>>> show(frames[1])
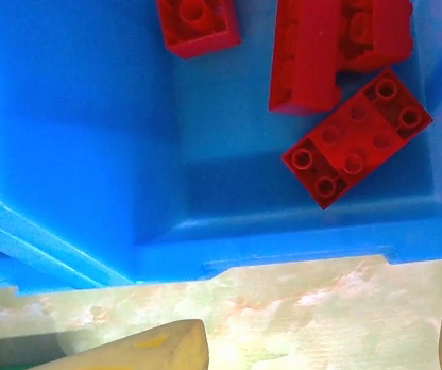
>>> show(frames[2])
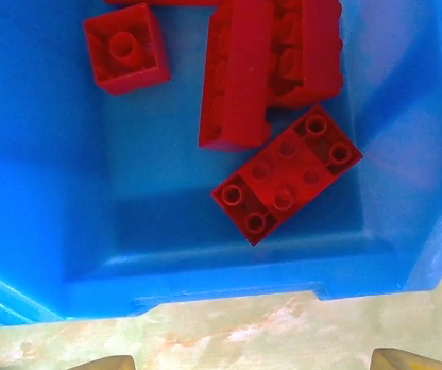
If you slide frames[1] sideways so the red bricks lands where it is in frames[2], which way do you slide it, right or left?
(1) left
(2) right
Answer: 1
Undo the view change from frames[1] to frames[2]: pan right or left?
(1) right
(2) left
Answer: 2
